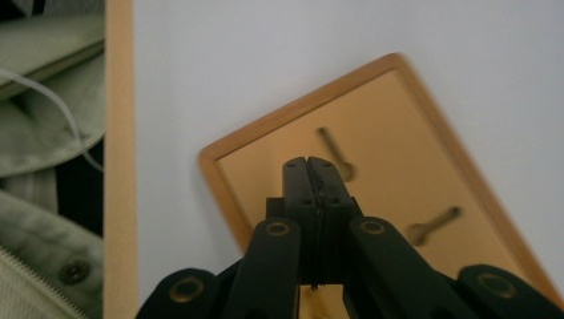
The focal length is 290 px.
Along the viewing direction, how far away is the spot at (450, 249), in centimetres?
15.2
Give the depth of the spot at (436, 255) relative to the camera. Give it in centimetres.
14.9
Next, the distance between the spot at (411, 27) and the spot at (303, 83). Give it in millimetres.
76
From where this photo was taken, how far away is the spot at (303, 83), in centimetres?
16.8
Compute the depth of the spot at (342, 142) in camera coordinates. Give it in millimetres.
160
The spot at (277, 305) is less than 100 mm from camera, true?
Yes
